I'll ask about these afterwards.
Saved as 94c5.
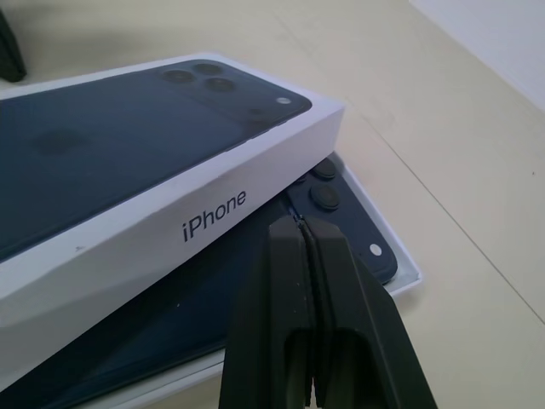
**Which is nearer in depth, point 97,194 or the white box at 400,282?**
point 97,194

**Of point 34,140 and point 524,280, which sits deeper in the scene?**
point 524,280

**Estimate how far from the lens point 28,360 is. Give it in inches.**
3.1

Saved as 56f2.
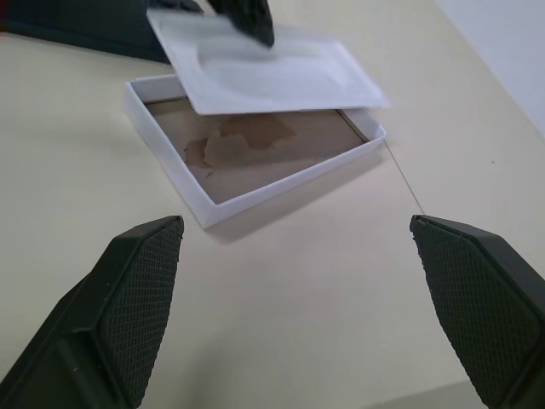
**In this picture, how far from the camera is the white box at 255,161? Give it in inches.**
8.0

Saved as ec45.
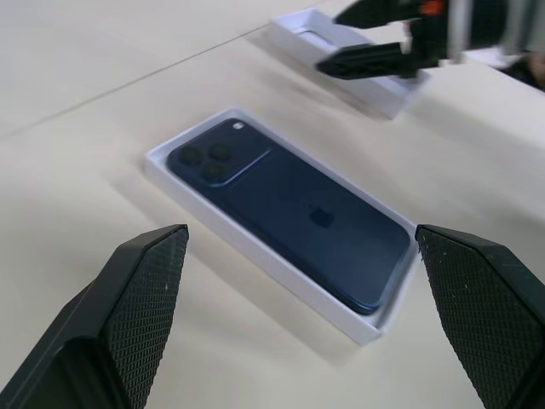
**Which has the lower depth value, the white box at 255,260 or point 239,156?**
white box at 255,260

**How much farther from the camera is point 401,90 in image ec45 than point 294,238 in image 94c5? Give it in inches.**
10.4

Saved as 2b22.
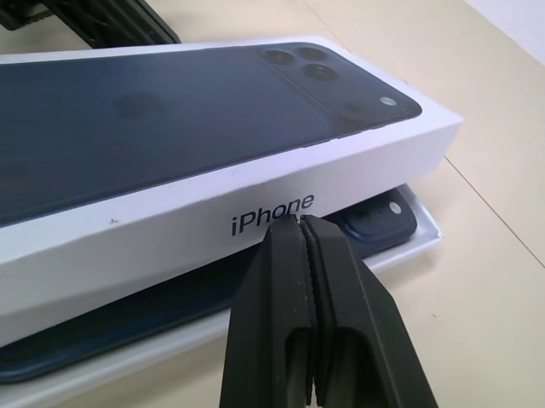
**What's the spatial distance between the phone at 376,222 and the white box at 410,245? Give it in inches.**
0.9

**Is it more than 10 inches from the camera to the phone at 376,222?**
no

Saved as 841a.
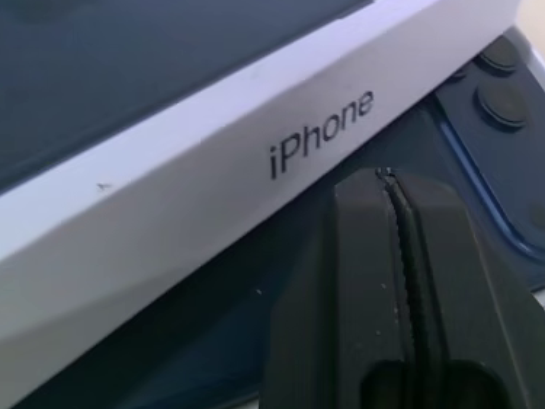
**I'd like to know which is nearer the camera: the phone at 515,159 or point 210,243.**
point 210,243

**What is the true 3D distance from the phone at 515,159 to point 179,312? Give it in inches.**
3.3

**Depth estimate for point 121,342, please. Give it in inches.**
3.9

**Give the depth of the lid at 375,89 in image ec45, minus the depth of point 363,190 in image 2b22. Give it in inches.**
8.7

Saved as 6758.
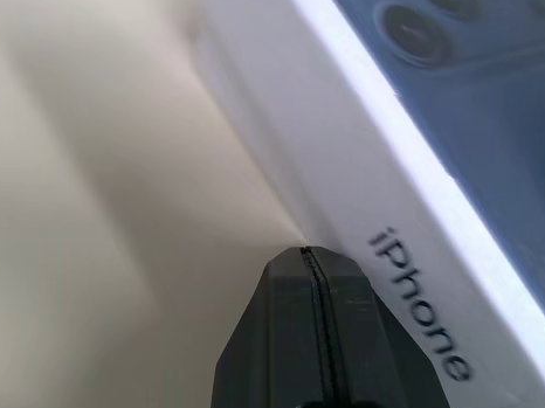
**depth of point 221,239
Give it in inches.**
4.1

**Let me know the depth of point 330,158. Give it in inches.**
3.5

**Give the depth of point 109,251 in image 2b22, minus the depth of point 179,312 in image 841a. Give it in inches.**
-1.1

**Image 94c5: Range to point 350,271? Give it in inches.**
2.6

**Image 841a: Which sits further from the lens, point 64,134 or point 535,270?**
point 535,270

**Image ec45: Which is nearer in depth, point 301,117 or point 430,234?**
point 430,234

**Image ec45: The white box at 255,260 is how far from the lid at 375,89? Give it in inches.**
9.3

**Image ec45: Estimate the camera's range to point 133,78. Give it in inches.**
10.5

